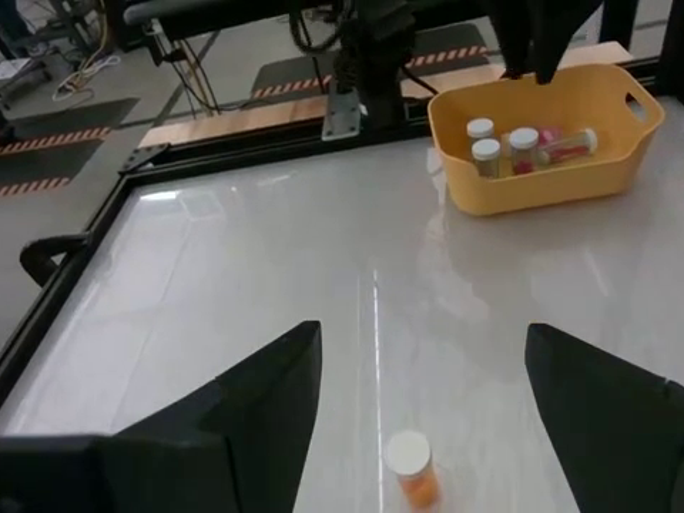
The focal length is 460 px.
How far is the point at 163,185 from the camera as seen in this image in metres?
0.659

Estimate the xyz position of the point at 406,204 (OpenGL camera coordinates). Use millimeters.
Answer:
(72, 57, -503)

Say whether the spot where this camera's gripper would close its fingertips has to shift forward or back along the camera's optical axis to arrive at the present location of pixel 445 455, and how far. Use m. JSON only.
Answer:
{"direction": "forward", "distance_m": 0.200}

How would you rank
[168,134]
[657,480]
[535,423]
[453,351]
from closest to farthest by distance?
[657,480] < [535,423] < [453,351] < [168,134]

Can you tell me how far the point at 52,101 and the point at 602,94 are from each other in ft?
13.470

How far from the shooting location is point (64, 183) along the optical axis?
8.686 ft

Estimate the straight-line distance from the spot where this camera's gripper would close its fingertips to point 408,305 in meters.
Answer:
0.301

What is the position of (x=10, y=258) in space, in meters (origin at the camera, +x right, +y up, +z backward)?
(-1.508, -0.011, -2.240)

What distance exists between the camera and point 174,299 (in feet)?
1.602

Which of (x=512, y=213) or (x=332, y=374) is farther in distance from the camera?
(x=512, y=213)

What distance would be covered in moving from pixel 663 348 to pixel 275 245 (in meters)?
0.371

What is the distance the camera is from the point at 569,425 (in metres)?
0.082

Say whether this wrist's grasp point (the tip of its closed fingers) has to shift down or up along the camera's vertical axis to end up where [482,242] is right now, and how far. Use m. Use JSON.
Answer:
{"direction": "up", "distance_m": 0.033}

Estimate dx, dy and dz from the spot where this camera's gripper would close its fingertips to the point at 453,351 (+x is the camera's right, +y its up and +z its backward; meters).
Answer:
(0.069, -0.056, -0.254)

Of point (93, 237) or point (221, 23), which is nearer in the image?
point (93, 237)

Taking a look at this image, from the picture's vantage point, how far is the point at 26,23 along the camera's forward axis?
156.34 inches

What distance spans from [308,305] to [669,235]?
0.332 metres

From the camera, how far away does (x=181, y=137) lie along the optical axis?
0.742 metres

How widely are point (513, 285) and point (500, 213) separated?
0.089 meters

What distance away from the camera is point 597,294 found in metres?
0.362

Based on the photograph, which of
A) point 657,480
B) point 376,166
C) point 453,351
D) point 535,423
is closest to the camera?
point 657,480

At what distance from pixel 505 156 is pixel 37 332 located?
1.726 ft

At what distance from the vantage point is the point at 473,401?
0.329 metres

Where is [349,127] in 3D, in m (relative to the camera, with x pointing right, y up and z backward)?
(0.012, 0.169, -0.609)

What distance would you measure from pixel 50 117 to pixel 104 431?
3678 millimetres

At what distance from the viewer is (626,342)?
1.073 ft
